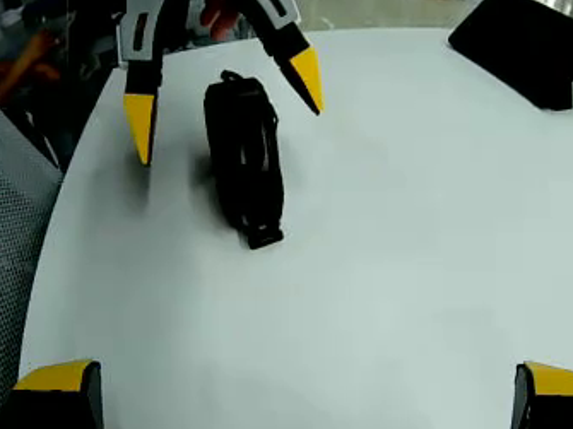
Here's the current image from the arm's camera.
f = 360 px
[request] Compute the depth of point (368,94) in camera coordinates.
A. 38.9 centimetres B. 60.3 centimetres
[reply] A
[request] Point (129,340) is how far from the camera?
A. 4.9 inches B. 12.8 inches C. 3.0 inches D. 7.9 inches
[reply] D
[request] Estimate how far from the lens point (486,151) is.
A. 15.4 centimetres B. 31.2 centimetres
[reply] B
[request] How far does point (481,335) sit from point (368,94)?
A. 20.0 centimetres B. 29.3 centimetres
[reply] B
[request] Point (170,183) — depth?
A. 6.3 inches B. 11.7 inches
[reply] B
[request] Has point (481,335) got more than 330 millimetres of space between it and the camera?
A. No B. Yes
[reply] A
